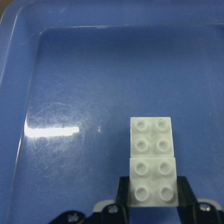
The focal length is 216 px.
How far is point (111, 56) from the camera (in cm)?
22.0
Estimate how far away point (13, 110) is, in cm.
18.1
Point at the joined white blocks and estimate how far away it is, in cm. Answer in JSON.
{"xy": [152, 140], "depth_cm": 15.7}
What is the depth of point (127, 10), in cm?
22.8
